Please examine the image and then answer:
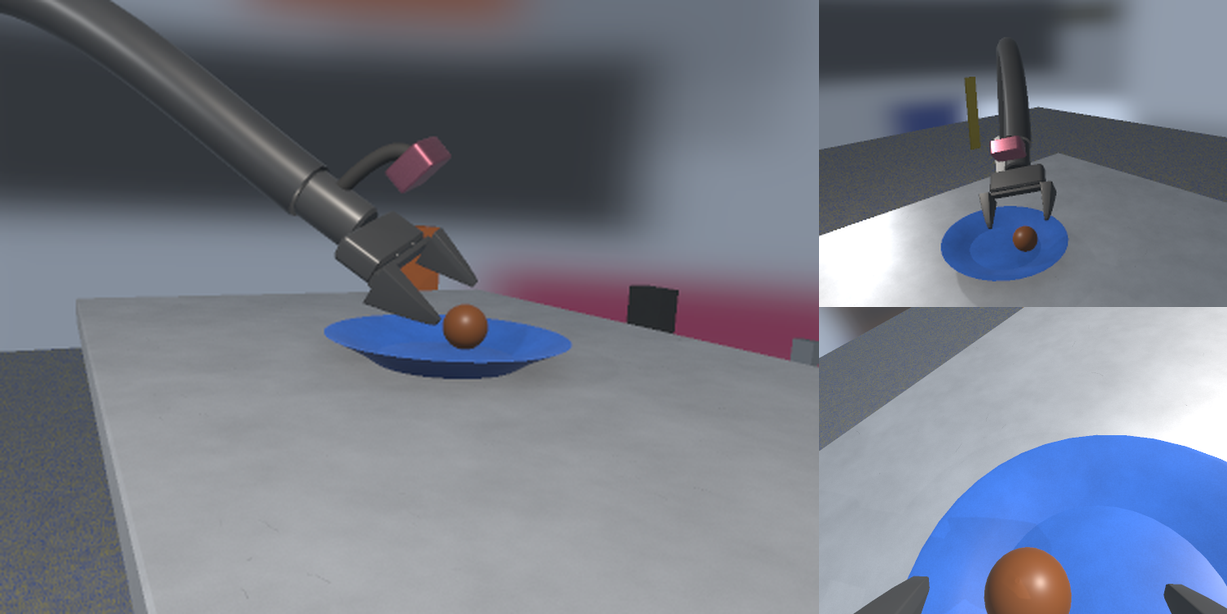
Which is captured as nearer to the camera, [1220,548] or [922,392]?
[1220,548]

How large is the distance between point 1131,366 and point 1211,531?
174mm

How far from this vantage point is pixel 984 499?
164mm

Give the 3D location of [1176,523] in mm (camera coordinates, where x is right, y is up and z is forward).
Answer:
(85, -35, 140)

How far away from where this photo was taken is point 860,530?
0.194m

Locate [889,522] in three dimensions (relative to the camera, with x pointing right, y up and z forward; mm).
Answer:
(-101, -47, 192)

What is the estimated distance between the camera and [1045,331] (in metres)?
0.342

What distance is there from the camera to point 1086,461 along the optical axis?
168 mm

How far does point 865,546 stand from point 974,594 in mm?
100

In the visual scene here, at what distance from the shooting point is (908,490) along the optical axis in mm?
210

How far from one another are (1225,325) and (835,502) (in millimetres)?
410

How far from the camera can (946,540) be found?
0.491 ft

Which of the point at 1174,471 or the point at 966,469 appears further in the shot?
the point at 966,469

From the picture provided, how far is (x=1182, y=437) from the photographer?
7.17 inches

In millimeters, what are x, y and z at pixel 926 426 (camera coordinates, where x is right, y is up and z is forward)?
(-99, 35, 262)

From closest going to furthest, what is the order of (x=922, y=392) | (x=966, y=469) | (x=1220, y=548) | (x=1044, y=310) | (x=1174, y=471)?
(x=1220, y=548), (x=1174, y=471), (x=966, y=469), (x=922, y=392), (x=1044, y=310)

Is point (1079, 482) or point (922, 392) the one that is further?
point (922, 392)

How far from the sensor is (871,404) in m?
2.268

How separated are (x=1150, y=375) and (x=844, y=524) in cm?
29.1

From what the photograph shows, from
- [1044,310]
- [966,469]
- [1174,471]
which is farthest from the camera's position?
[1044,310]

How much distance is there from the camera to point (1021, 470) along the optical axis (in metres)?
0.171

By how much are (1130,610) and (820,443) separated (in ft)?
8.403
